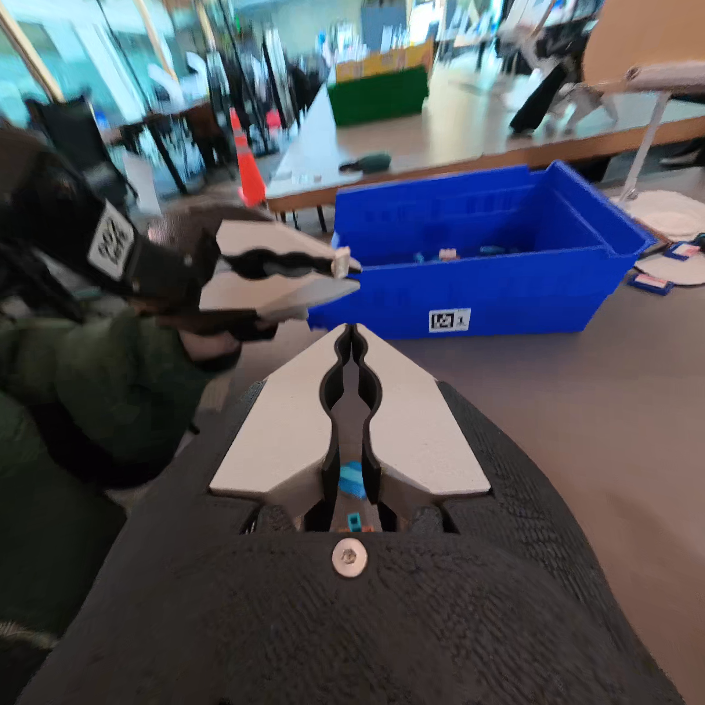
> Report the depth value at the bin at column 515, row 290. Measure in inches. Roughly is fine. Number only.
10
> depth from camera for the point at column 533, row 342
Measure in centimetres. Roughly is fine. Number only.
31
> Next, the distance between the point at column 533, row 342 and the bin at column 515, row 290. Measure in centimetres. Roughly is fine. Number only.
7
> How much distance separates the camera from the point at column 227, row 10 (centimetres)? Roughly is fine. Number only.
416
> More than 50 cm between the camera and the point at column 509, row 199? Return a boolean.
false
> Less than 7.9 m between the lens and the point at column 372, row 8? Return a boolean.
true
